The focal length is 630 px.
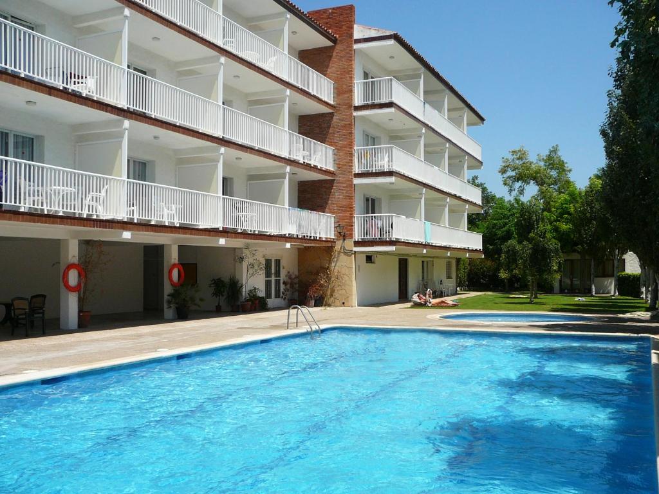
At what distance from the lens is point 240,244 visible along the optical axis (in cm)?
2366

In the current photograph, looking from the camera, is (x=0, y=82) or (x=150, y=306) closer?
(x=0, y=82)

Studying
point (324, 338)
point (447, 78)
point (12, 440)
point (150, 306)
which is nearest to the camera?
point (12, 440)

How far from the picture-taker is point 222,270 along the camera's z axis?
25.1 m

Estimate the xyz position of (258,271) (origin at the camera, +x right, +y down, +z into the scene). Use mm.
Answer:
(-2886, 979, 25766)

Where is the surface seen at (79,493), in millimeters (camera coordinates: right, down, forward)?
(-2489, 2457, 6320)

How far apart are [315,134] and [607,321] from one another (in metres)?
15.8

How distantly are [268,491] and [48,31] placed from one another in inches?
584

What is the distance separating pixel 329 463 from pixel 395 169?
22527 millimetres

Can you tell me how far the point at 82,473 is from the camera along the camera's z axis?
6.85 metres

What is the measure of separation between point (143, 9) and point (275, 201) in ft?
31.9

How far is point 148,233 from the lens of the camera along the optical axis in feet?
57.6

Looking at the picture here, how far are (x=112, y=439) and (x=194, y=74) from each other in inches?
661

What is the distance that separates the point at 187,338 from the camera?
15.2 m

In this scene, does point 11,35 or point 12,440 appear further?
point 11,35

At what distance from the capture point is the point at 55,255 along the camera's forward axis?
72.7 feet

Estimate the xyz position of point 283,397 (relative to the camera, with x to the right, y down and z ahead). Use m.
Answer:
(-0.75, 2.47, 10.38)

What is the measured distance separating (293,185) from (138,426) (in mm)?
21794

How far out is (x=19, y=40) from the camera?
599 inches

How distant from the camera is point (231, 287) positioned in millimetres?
24562

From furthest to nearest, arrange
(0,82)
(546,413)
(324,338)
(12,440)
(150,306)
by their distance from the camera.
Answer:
1. (150,306)
2. (324,338)
3. (0,82)
4. (546,413)
5. (12,440)

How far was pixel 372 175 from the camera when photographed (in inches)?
1133

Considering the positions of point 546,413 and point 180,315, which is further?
point 180,315
